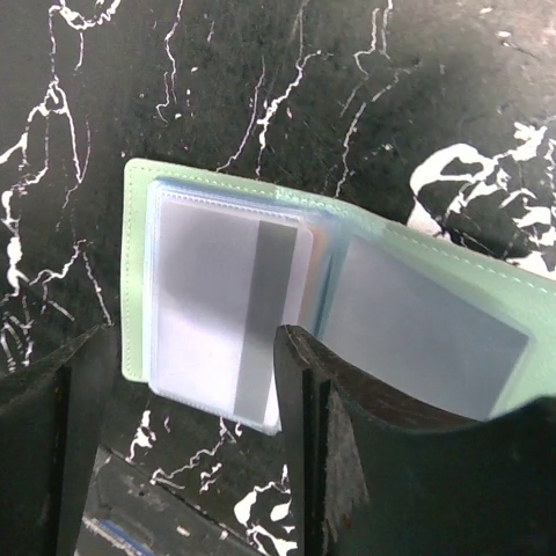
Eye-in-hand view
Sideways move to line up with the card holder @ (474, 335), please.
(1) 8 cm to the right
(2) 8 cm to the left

1

